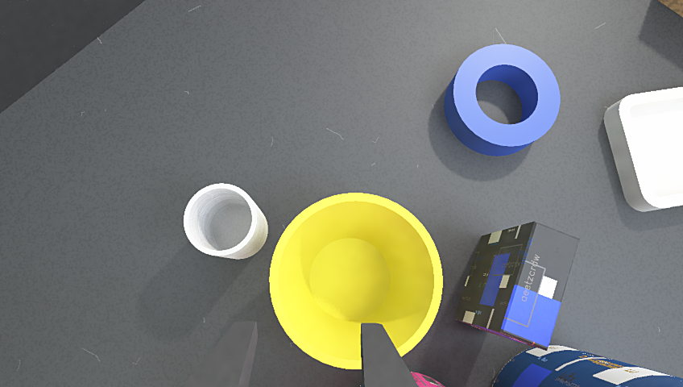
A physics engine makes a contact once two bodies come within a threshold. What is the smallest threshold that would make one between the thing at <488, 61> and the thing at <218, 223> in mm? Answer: 108
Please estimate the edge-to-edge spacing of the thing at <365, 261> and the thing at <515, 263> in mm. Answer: 21
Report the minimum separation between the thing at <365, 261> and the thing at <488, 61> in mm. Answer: 64
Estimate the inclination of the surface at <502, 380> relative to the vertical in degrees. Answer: 0
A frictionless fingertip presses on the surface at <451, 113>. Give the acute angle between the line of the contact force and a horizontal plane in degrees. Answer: 0
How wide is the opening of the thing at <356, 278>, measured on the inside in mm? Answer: 62
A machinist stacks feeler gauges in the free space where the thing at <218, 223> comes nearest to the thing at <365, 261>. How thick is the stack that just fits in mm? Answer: 12
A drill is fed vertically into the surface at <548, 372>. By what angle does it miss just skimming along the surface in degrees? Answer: 0
